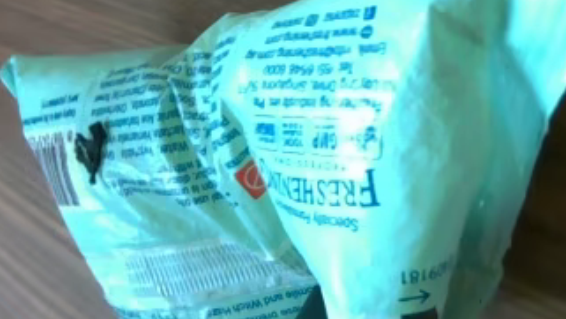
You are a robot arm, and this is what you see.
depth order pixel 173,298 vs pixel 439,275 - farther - Pixel 173,298.
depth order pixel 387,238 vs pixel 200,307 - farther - Pixel 200,307.
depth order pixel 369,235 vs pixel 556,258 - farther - Pixel 556,258.
